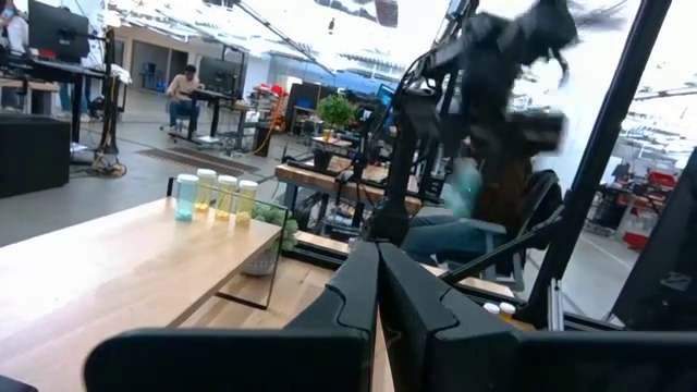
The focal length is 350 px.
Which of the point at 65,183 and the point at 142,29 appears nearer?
the point at 65,183

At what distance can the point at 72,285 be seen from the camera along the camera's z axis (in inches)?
12.03

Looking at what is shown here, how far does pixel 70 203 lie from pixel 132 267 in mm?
3074

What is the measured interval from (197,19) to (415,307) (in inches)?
232.75

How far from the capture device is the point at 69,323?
0.26 metres

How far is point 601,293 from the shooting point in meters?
3.54

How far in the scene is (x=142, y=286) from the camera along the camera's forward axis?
0.33 metres

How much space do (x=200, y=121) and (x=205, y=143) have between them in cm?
37.5

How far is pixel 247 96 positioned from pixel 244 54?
57.1cm

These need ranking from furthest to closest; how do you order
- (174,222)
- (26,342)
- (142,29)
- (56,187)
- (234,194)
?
1. (142,29)
2. (56,187)
3. (234,194)
4. (174,222)
5. (26,342)

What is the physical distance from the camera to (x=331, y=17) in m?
4.83

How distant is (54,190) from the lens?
9.498 ft

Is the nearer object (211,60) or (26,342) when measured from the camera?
(26,342)

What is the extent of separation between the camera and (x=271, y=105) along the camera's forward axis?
5.19 metres

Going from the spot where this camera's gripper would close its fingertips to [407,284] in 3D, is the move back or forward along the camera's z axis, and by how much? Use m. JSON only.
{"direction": "back", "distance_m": 0.034}

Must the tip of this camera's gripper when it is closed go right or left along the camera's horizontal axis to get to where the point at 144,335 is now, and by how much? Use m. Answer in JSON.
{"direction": "left", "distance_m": 0.030}

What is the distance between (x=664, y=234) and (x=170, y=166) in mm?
4985

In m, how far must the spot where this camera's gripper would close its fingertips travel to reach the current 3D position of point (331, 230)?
2.75

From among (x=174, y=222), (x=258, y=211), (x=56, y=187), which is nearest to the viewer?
(x=174, y=222)

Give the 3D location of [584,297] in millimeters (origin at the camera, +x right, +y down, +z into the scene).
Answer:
(2245, 952, 3357)

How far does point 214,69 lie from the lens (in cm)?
502.9

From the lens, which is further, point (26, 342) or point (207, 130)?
point (207, 130)

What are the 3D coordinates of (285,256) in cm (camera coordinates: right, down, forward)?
(-14.8, 13.1, 80.2)

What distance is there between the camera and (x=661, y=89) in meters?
4.28

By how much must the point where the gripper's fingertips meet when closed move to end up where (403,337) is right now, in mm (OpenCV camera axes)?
(1, 10, -35)

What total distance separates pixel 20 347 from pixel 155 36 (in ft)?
19.43

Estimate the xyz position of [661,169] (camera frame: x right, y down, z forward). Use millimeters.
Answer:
(4012, -381, 4499)
